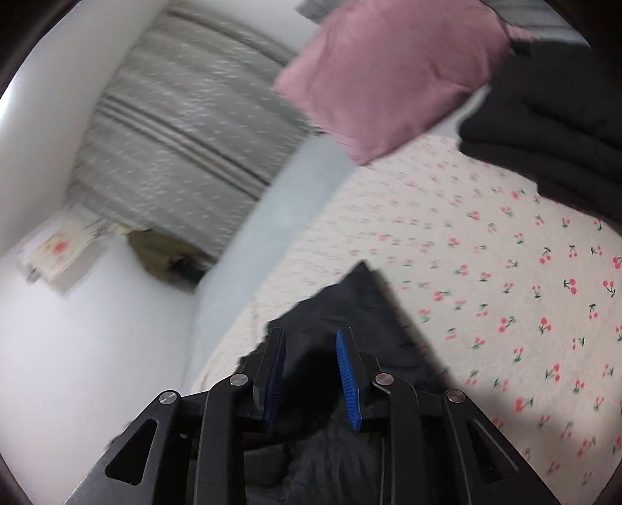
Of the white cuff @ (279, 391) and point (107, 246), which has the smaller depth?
White cuff not visible
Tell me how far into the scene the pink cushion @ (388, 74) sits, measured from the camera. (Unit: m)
0.31 metres
